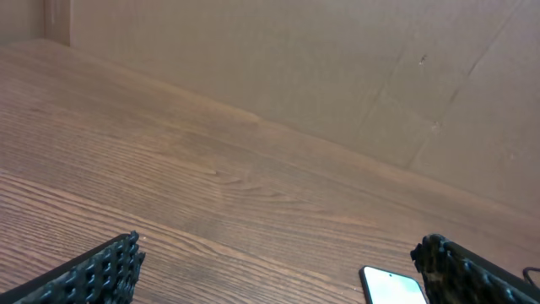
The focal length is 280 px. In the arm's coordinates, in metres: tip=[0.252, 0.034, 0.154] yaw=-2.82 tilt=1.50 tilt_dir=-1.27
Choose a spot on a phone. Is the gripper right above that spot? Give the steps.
Phone: pixel (402, 292)
Spot straight below the gripper: below the picture
Error right in the picture ≈ 0.039 m
Error up in the picture ≈ -0.015 m, ignoring height (the point only appears above the landing spot because of the viewpoint)
Picture right, in the arm's axes = (cos(yaw), sin(yaw)) = (cos(-2.82), sin(-2.82)) = (-0.949, -0.316)
Picture up, in the arm's axes = (-sin(yaw), cos(yaw)) = (0.316, -0.949)
Move = error right × picture right + error up × picture up = 0.039 × (-0.949, -0.316) + (-0.015) × (0.316, -0.949) = (-0.042, 0.002) m
Goal = tip + move = (0.252, 0.034) + (-0.042, 0.002) = (0.210, 0.036) m
Distance to move = √((-0.042)² + 0.002²) = 0.042 m
Lined up (within 0.02 m)? 0.042 ≥ 0.02, so no
